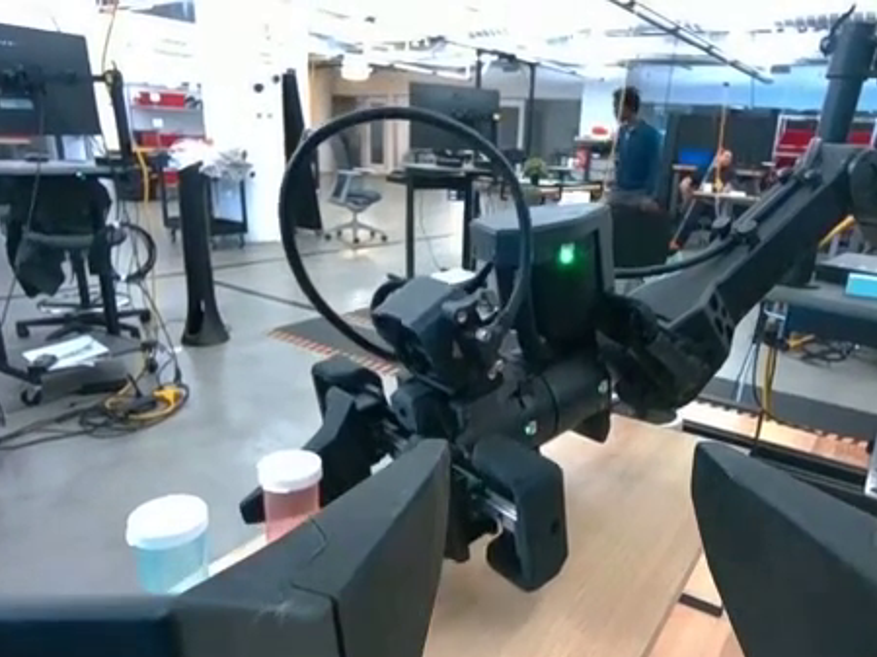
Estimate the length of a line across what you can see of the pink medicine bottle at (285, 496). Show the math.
Physical size ≈ 2.3 cm
Edges: (264, 496), (318, 496)
Size in pixels = 318 - 264 = 54 px
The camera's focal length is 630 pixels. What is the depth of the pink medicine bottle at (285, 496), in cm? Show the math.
Distance = focal length × physical size / size in pixels = 630 × 2.3 / 54 = 26.8 cm
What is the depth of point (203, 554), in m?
0.242
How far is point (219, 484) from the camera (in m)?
2.165
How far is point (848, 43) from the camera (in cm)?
90.3
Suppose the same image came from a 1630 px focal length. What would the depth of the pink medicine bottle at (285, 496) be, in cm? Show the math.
Distance = focal length × physical size / size in pixels = 1630 × 2.3 / 54 = 69.4 cm
